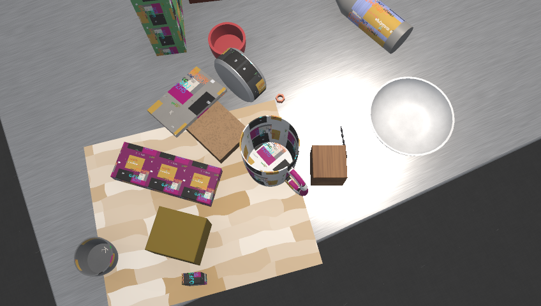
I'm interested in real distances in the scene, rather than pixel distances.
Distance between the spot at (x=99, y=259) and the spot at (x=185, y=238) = 6 inches
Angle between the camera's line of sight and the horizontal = 73°
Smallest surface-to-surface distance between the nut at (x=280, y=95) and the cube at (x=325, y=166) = 4 inches
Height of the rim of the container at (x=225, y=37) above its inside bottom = 1 inch
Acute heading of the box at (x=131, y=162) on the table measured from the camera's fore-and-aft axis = 73°
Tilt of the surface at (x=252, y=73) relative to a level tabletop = 37°
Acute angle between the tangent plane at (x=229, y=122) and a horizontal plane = 0°
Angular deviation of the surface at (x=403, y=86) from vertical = 38°
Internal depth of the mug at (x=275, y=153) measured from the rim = 4 inches
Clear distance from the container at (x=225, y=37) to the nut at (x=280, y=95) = 4 inches
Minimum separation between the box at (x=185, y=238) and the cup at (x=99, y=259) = 2 inches
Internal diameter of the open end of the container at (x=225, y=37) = 2 inches
